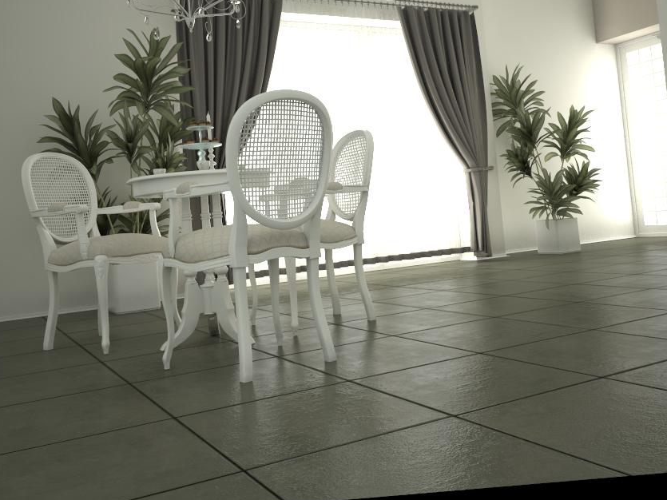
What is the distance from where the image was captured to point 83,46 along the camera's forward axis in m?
5.53

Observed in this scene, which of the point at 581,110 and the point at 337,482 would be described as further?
the point at 581,110

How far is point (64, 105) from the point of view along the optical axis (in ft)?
18.0

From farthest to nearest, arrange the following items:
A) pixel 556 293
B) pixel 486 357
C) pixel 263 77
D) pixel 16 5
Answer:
1. pixel 263 77
2. pixel 16 5
3. pixel 556 293
4. pixel 486 357

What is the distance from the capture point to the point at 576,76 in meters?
8.58

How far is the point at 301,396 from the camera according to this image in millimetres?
2347

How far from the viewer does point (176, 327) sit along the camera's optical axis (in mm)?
4189

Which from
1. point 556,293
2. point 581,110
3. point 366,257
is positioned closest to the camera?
point 556,293

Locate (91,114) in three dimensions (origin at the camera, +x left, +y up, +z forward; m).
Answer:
(1.94, 1.08, 5.57)

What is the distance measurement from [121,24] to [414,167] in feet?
10.00

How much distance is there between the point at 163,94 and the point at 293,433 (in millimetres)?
3700

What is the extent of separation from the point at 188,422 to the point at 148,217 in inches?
139

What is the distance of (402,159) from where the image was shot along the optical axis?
271 inches

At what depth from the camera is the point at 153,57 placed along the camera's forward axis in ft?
15.9

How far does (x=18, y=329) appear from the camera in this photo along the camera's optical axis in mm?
4732

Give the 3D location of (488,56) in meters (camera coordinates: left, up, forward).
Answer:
(-1.78, 2.22, 7.91)

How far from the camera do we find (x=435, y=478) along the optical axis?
156cm

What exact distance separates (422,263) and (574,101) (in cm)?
307

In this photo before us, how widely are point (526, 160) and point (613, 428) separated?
6.04 metres

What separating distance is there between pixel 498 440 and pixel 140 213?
13.6ft

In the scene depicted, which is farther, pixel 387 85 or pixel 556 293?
pixel 387 85

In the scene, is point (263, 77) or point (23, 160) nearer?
point (23, 160)

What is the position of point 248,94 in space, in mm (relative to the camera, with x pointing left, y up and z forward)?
(737, 1347, 6026)
